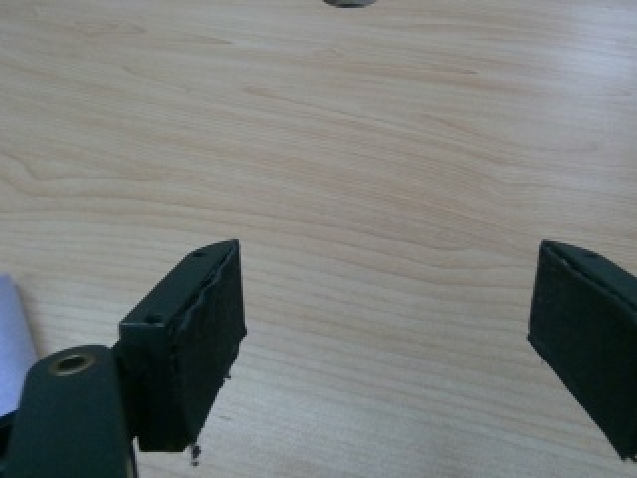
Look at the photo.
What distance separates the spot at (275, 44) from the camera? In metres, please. 0.313
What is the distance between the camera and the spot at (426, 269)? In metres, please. 0.182
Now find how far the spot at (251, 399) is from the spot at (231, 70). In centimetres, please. 22.2
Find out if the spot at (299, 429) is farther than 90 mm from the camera Yes.
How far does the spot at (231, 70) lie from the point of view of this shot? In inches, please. 11.6
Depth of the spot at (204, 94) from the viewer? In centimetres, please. 27.7
